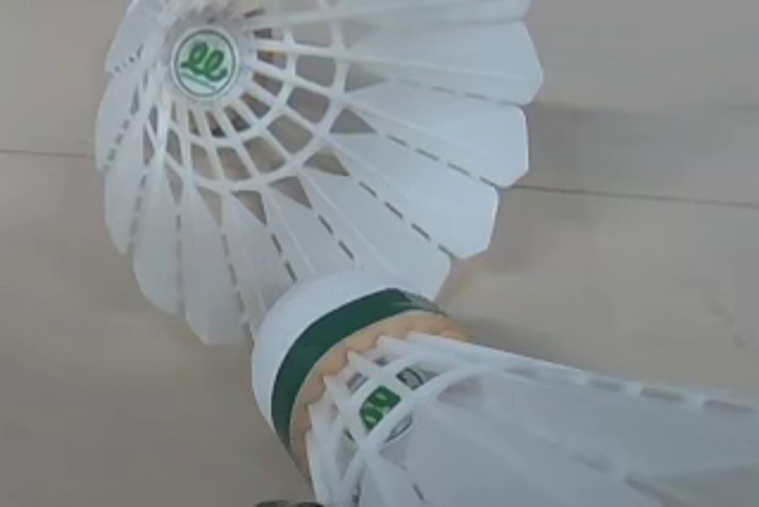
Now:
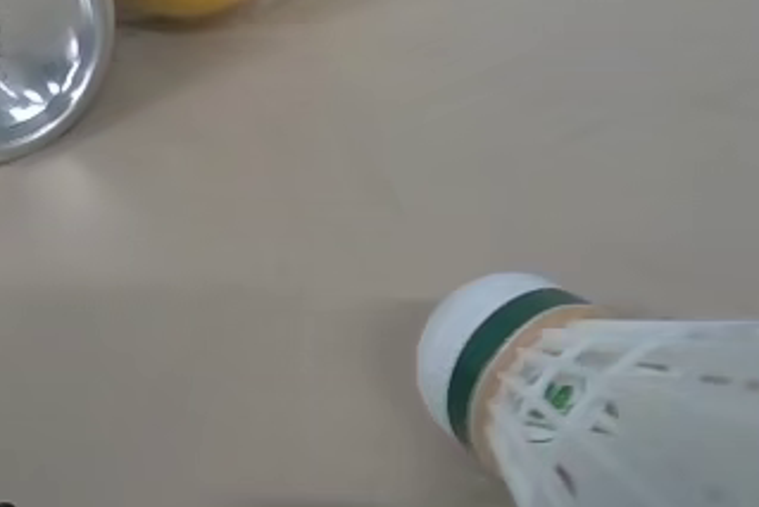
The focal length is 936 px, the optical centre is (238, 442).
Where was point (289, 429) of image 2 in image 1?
[39, 98]
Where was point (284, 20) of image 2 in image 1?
out of view
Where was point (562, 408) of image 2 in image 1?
moved
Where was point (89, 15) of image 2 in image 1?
out of view
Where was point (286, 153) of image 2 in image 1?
out of view
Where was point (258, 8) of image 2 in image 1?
out of view
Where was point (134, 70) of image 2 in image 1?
out of view
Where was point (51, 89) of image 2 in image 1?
out of view
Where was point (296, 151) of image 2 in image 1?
out of view
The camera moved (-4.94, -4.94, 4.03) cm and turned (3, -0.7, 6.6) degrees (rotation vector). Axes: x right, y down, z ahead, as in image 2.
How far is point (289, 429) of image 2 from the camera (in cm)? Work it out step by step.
Same point in image 1: (39, 98)
Lens distortion: small
With the camera's turn undone = (39, 98) rotated by (-3, 0.7, -6.6) degrees = (20, 177)
Shift in x = 20 - 289 = -269 px
Pixels from centre = 20 - 238 = -218 px
Depth = (focal length * move right - pixels from centre * move ahead) / shift = (936 * (-4.94) - (-218) * 4.03) / (-269) = (-4623.84 - (-878.54)) / (-269) = -3745.3 / (-269) = 13.9 cm
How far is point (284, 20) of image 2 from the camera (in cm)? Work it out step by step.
Same point in image 1: out of view, so can't triangulate
Depth ≈ 22.2 cm
